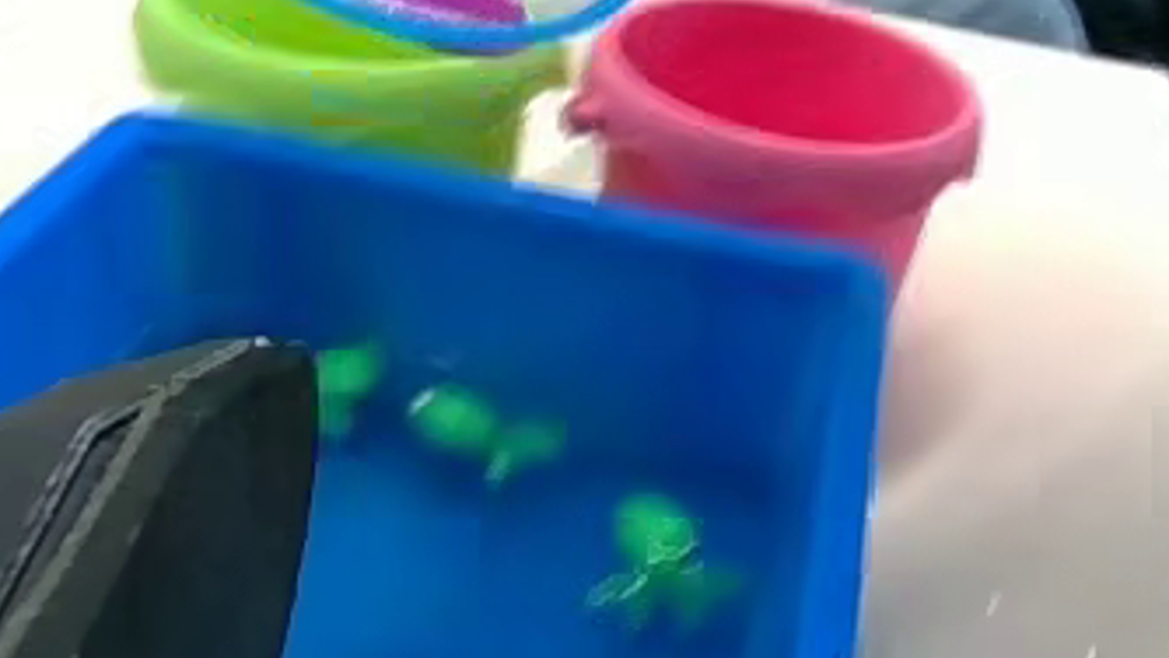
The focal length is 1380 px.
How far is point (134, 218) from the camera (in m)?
0.340
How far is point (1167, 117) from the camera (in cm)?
66.7
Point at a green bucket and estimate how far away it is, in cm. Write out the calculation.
Position in the image: (239, 50)
Edges: (136, 8), (519, 121)
Apparent size = sqrt((519 - 136)^2 + (121 - 8)^2) = 399 px
Real size ≈ 9.9 cm
Distance from the camera = focal length * real size / apparent size = 1380 * 9.9 / 399 = 34.2 cm
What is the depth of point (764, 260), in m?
0.324
